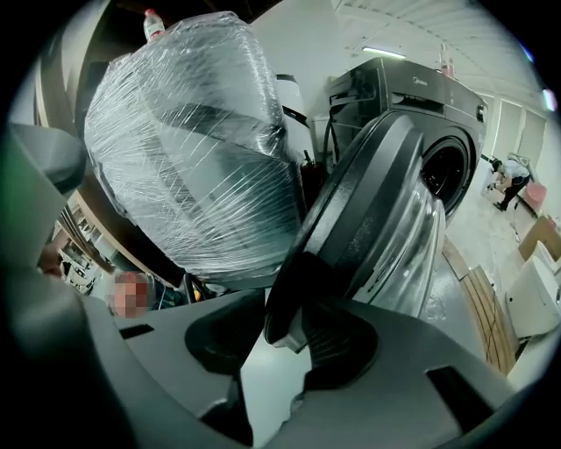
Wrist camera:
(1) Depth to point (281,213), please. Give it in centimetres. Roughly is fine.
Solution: 40 cm.
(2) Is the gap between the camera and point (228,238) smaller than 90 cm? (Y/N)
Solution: Y.
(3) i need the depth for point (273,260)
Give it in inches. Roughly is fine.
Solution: 20 in.
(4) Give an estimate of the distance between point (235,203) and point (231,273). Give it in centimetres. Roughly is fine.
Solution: 35 cm.
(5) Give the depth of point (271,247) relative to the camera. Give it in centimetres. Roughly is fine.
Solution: 47 cm.
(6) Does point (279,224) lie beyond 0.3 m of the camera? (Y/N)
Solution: Y.
